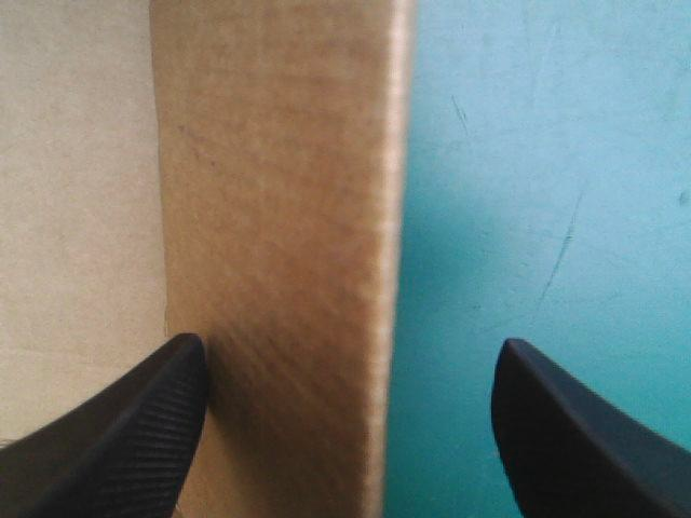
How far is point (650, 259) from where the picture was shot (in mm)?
172

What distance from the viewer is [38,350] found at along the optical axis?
187 mm

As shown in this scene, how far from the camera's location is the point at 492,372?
0.182 m

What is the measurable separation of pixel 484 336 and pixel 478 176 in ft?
0.177

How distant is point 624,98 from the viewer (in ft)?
0.532

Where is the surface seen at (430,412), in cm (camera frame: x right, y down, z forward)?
(3.0, 6.2, 18.6)

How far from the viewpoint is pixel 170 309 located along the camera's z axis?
0.560ft

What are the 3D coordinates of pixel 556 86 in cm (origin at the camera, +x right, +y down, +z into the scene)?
(6.4, -4.5, 16.2)

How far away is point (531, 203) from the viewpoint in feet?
0.557

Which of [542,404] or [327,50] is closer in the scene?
[327,50]

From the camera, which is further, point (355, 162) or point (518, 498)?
point (518, 498)

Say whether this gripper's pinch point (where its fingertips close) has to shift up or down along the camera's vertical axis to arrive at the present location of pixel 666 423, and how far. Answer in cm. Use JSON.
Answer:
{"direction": "down", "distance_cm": 3.2}

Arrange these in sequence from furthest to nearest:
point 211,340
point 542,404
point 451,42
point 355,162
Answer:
1. point 451,42
2. point 211,340
3. point 542,404
4. point 355,162

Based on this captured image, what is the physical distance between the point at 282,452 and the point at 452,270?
0.306 feet

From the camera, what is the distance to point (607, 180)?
0.167 meters

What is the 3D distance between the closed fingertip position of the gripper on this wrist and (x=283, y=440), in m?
0.027

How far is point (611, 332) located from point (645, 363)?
16 mm

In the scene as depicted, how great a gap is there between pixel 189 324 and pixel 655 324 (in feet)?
0.484

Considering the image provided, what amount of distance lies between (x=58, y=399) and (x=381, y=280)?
0.167 metres

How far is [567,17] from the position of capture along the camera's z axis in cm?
15.8

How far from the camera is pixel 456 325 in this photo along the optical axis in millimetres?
179

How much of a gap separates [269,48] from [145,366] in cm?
6.2

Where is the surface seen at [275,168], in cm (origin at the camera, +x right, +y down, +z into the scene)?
(-1.2, -1.1, 9.2)

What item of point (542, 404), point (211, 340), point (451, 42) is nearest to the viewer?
point (542, 404)

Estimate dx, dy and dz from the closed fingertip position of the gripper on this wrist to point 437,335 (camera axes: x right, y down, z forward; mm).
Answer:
(30, 2, 58)

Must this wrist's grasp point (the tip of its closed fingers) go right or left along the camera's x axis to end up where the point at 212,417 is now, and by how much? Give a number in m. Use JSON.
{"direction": "left", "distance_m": 0.035}
